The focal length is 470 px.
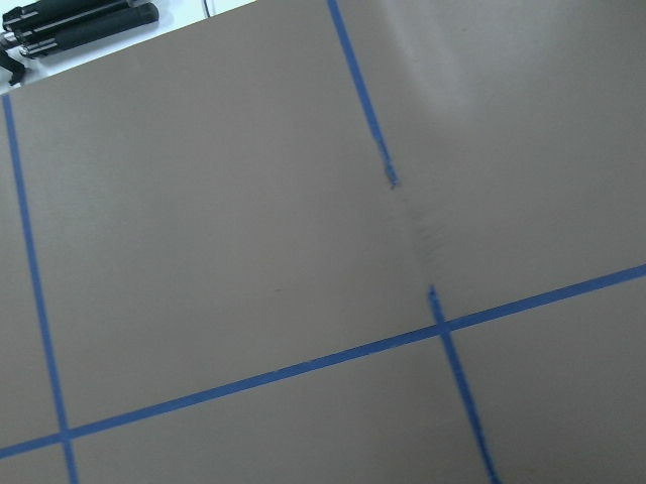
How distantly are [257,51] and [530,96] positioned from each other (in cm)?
29.1

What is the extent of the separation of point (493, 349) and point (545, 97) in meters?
0.25

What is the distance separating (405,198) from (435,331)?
0.13m

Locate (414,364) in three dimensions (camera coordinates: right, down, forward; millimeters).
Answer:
(86, 114, 447)

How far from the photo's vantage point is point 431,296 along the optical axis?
0.45 metres

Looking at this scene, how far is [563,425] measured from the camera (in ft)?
1.38

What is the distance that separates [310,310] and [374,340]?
70mm

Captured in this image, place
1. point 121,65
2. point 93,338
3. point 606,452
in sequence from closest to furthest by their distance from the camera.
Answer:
point 606,452 < point 93,338 < point 121,65

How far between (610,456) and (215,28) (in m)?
0.58

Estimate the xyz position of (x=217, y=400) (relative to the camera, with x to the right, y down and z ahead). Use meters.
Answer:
(-0.106, 0.156, 0.469)

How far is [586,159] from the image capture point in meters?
0.45

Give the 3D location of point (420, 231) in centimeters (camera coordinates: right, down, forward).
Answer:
(9.6, -1.3, 46.4)

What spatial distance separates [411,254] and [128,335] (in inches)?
11.99

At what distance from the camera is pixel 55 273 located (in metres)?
0.52

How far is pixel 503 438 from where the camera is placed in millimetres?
426

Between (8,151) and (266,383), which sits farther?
(8,151)

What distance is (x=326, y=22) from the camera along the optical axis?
1.680 ft

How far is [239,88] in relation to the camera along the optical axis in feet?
1.69

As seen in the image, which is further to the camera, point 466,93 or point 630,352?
point 466,93

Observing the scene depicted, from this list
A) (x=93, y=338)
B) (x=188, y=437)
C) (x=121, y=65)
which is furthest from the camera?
(x=121, y=65)

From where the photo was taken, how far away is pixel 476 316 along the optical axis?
0.45 meters

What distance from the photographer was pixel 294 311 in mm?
471

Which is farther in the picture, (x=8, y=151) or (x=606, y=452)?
(x=8, y=151)
